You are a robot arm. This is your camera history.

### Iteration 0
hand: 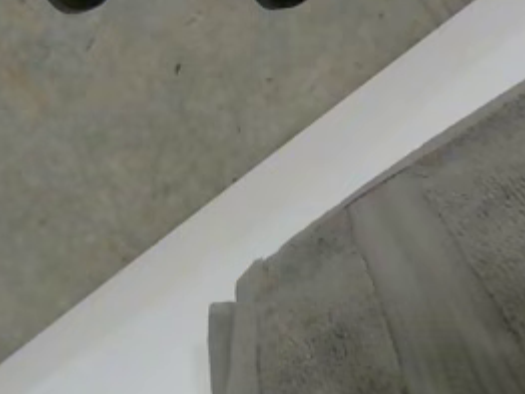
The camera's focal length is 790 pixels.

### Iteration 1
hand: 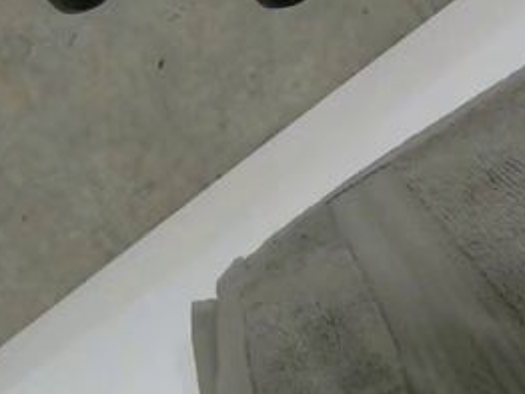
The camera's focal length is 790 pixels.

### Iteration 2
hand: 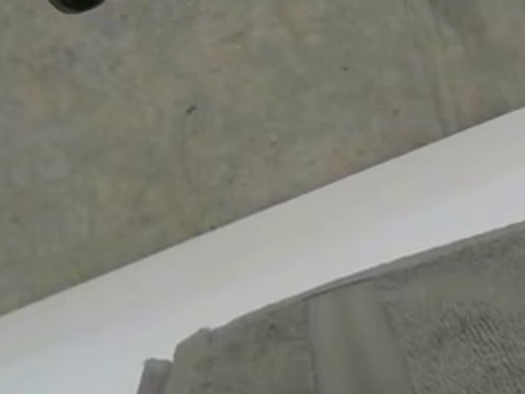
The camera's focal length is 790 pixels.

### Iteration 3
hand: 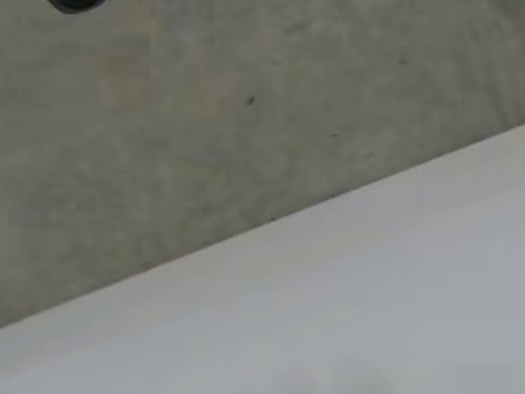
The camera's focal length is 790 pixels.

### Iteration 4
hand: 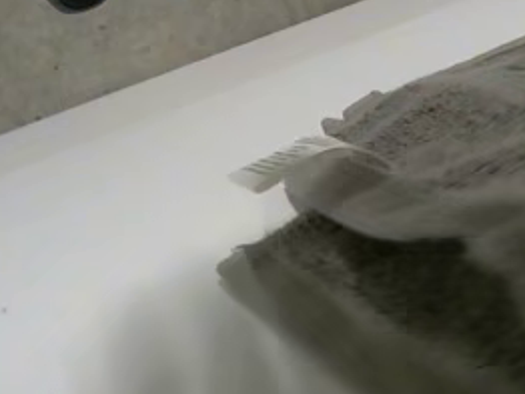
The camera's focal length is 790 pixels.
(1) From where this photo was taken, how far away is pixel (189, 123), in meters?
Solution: 0.465
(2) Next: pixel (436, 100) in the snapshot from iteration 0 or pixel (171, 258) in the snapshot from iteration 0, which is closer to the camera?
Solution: pixel (436, 100) in the snapshot from iteration 0
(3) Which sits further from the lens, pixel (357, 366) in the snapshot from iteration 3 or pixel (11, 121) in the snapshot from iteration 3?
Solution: pixel (11, 121) in the snapshot from iteration 3
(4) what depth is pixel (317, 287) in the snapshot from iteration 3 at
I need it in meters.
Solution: 0.468
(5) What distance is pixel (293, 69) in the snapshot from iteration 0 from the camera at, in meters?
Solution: 0.657
